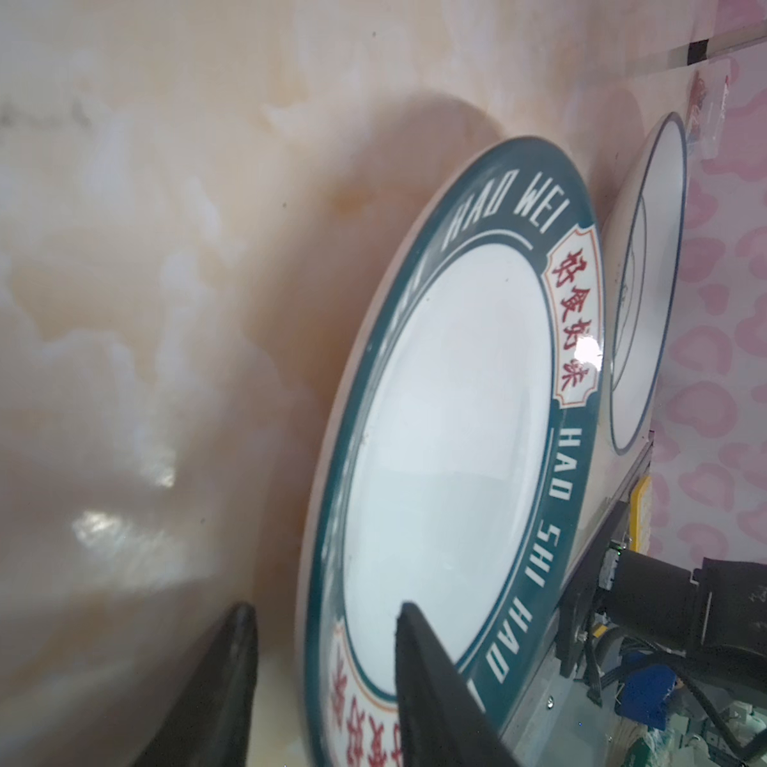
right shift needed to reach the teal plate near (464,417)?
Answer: yes
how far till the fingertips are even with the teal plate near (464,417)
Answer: Roughly 6.7 centimetres ahead of the tips.
